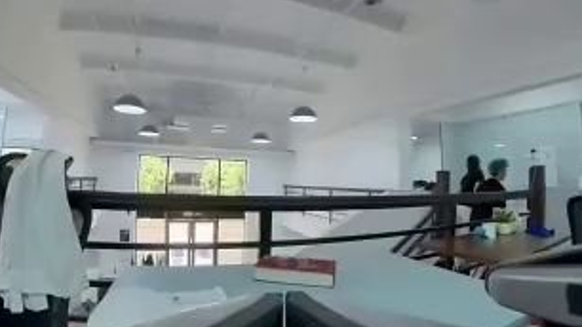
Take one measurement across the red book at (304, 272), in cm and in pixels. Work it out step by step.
Real size ≈ 27.1 cm
Edges: (255, 269), (335, 274)
Size in the image = √((335 − 255)² + (274 − 269)²) = 80 px
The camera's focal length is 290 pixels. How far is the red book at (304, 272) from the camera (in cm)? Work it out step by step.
Depth = focal length × real size ÷ size in the image = 290 × 27.1 ÷ 80 = 98.2 cm
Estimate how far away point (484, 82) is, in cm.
356.2
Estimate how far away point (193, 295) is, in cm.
73.7
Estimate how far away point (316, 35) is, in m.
4.916
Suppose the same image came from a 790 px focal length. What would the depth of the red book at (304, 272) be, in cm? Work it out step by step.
Depth = focal length × real size ÷ size in the image = 790 × 27.1 ÷ 80 = 267.6 cm
